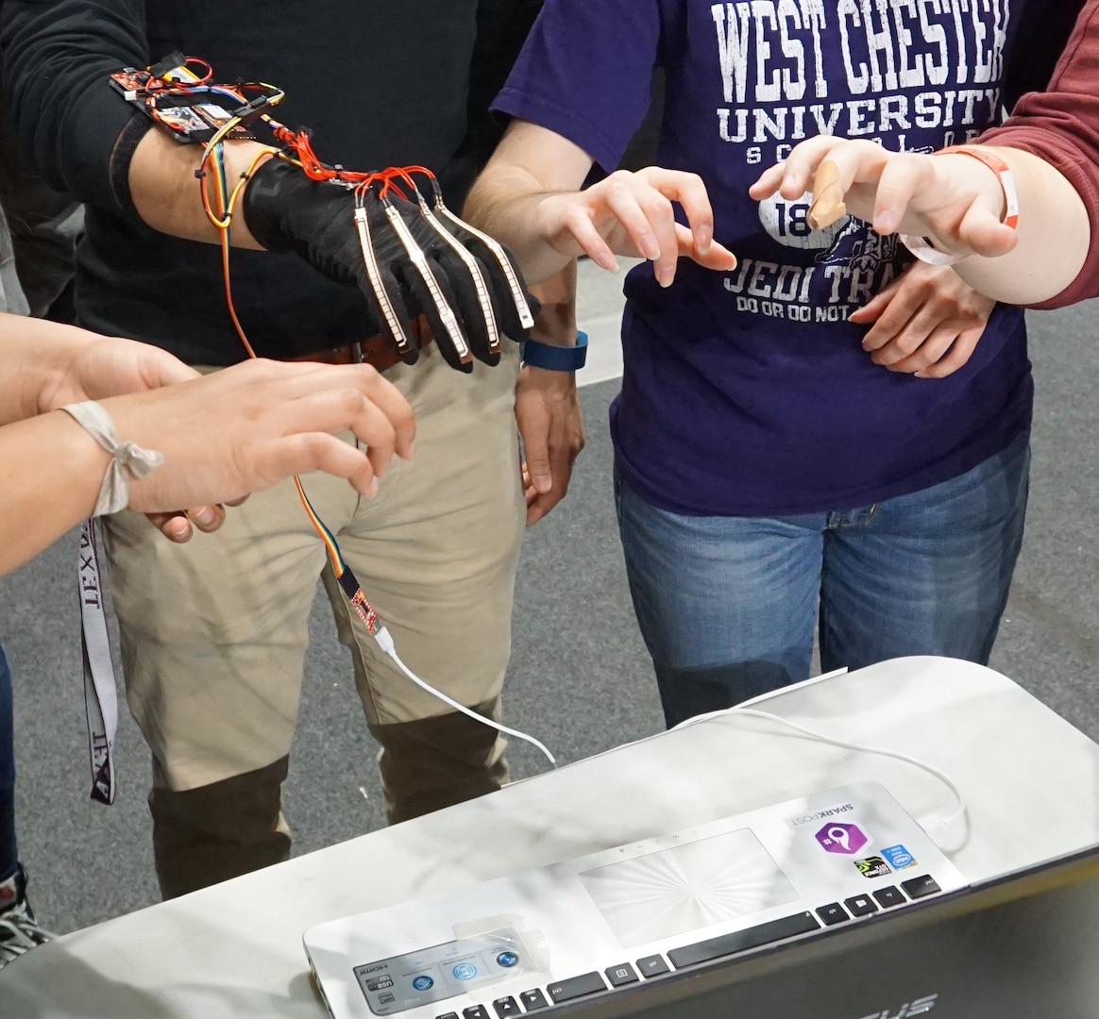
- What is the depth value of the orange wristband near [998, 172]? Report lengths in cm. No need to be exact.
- That's 121cm.
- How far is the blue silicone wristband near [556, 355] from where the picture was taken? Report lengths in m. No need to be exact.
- Maybe 1.60m.
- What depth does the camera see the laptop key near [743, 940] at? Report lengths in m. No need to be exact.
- I'd say 1.08m.
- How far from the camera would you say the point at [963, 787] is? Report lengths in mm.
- Approximately 1227mm.
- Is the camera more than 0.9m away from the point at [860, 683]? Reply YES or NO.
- YES
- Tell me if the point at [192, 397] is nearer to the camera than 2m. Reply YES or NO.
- YES
